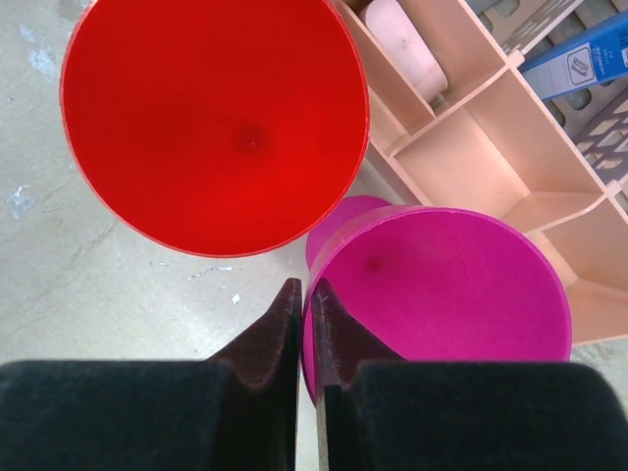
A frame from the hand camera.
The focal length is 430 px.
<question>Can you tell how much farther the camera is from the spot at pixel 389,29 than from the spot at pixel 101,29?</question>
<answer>About 112 millimeters.</answer>
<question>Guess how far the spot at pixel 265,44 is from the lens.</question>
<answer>About 142 millimeters.</answer>
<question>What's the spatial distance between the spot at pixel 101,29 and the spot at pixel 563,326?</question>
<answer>About 160 millimeters.</answer>
